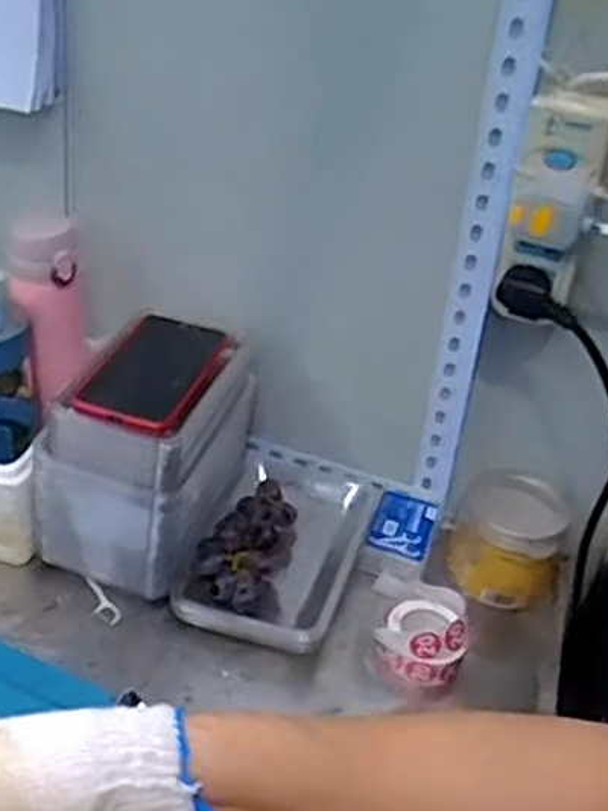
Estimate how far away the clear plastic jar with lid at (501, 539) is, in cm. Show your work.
Endpoints: (508, 470), (508, 610)
True size ≈ 11.8 cm
Size in pixels = 610 - 470 = 140 px
Focal length ≈ 950 px
Distance from the camera = focal length · true size / size in pixels = 950 · 11.8 / 140 = 80.1 cm
